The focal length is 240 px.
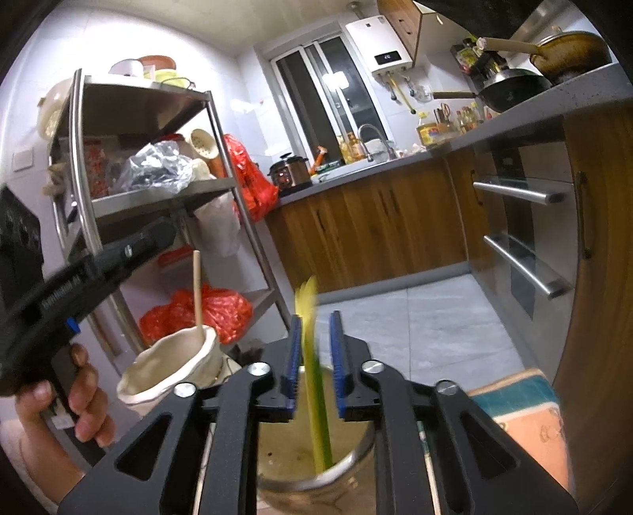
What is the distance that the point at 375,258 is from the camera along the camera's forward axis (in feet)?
4.897

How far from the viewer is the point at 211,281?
1.063 m

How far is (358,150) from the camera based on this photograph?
1837 millimetres

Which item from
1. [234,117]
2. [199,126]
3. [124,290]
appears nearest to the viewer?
[124,290]

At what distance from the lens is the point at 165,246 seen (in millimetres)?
148

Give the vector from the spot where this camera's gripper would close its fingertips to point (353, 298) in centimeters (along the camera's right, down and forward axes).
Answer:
(24.5, 20.9, 150.5)

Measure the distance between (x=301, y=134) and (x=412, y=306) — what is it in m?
1.735

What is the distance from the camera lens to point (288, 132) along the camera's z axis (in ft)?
6.057

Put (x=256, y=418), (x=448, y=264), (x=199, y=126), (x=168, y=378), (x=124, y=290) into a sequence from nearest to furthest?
(x=256, y=418) < (x=168, y=378) < (x=124, y=290) < (x=199, y=126) < (x=448, y=264)

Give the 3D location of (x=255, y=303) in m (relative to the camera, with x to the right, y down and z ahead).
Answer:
(-0.207, 0.140, 0.797)

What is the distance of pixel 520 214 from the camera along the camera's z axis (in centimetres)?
49.7

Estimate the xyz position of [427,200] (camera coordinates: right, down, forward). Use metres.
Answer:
(0.639, -0.354, 1.283)

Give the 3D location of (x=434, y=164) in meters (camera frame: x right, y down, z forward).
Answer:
(0.669, -0.550, 1.195)

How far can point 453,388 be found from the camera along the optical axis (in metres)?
0.062

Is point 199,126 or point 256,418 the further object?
point 199,126

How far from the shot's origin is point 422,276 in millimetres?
1442

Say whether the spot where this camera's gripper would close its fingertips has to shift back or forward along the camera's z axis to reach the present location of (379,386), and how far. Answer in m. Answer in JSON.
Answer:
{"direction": "back", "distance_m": 0.061}

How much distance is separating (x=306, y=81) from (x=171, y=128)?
5.237 feet

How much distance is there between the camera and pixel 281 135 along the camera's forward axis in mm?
1811

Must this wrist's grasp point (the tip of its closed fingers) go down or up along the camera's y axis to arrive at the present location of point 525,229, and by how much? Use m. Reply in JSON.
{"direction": "up", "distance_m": 0.127}

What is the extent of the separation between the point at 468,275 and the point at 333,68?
206.5 centimetres

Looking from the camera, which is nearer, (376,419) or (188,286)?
(376,419)

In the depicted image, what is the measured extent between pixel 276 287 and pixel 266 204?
657 millimetres

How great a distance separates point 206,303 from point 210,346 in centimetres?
58.5

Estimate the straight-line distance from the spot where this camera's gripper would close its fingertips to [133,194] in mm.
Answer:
537

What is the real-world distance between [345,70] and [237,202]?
1.845 metres

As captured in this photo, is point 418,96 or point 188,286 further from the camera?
point 418,96
